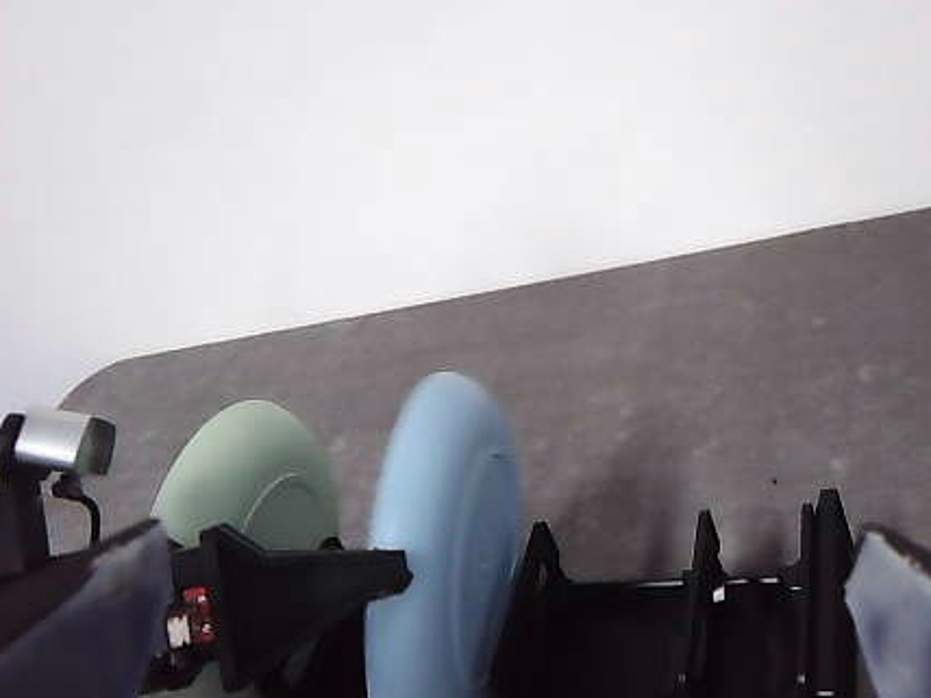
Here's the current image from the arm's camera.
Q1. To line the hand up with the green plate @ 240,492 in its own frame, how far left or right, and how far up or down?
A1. left 143 millimeters, then down 180 millimeters

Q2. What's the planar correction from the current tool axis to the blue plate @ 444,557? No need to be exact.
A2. left 31 millimeters, then down 173 millimeters

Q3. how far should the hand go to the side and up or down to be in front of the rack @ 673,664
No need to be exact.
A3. right 73 millimeters, then down 222 millimeters

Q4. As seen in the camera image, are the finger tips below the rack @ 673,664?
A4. no

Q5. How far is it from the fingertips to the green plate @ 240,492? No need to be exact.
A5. about 408 millimeters

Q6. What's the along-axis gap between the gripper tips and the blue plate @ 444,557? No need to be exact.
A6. about 264 millimeters

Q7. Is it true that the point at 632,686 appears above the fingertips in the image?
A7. no

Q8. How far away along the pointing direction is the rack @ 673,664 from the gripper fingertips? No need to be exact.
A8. about 253 millimeters

